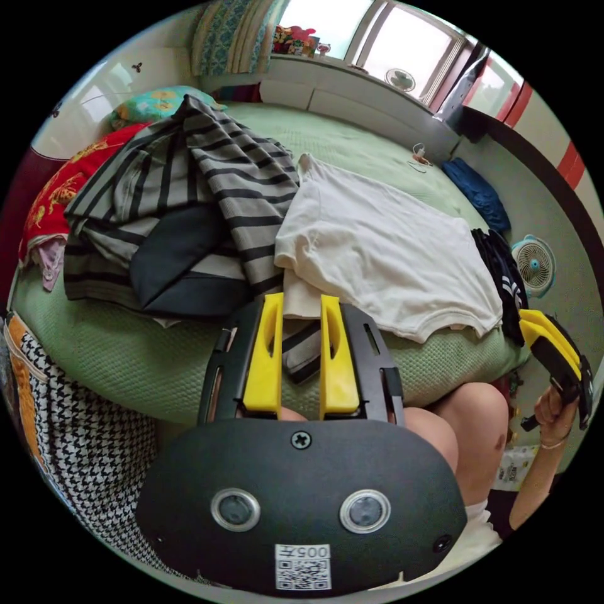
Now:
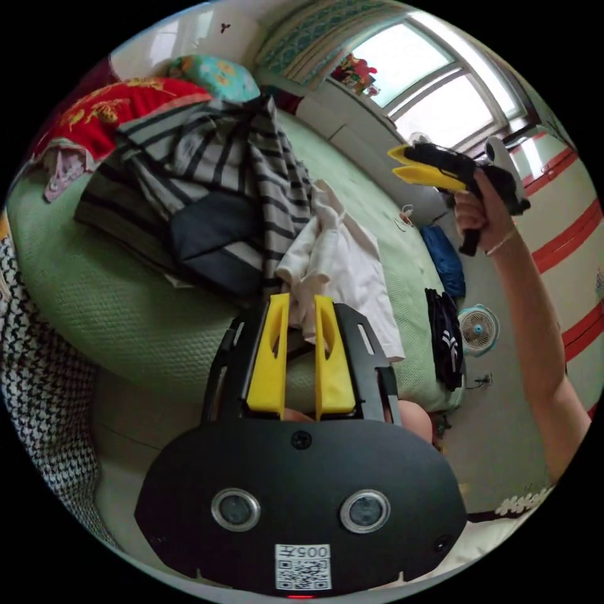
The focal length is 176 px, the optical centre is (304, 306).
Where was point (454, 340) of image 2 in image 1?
[515, 285]
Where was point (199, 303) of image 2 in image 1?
[193, 336]
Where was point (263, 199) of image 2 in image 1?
[217, 196]
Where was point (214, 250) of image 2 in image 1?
[179, 279]
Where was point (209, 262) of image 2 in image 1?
[176, 294]
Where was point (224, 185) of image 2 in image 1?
[171, 204]
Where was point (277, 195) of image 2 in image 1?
[234, 184]
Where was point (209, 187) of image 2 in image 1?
[157, 214]
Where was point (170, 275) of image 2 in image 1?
[156, 317]
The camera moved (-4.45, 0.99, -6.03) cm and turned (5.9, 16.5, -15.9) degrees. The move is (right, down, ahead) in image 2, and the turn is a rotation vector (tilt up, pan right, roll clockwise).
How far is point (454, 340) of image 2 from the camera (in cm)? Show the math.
In image 1: (515, 285)
Lens distortion: too large to triangulate
Depth ≈ 46.4 cm
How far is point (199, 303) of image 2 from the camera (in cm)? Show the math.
In image 1: (193, 336)
Lens distortion: too large to triangulate
Depth ≈ 18.1 cm
